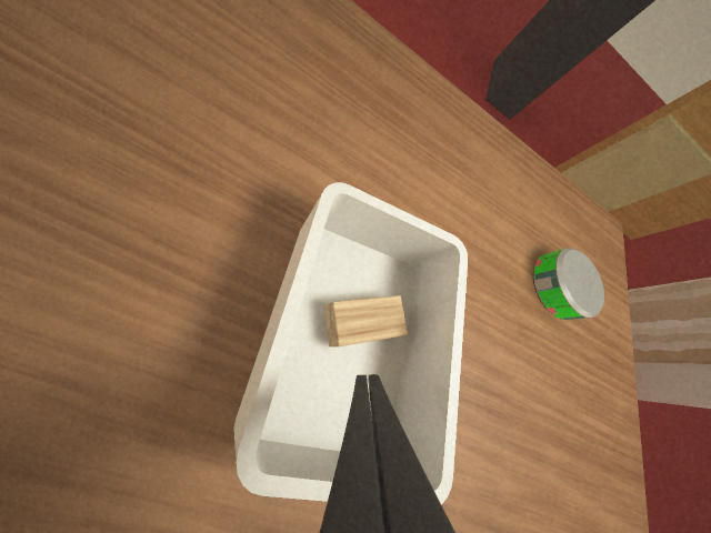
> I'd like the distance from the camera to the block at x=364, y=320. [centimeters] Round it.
I'd say 21 centimeters.
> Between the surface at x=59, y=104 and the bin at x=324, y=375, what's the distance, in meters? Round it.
~0.26 meters
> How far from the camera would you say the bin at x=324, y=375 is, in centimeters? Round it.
The camera is 20 centimeters from the bin at x=324, y=375.
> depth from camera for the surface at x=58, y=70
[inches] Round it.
About 7 inches.
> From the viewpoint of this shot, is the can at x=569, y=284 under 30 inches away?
yep
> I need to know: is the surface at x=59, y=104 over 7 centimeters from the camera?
yep
